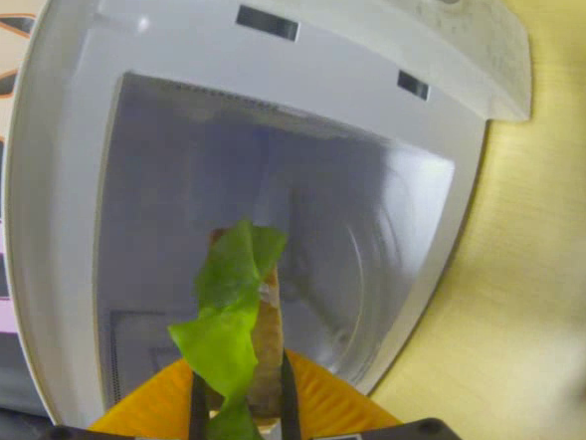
* **sensor-to-point 42,321 distance:** 84 mm.
* **camera-nearest of point 345,55 and point 209,30:** Point 209,30.
* **point 478,243 camera distance:** 187 mm.
* **range to point 209,288:** 118 mm.
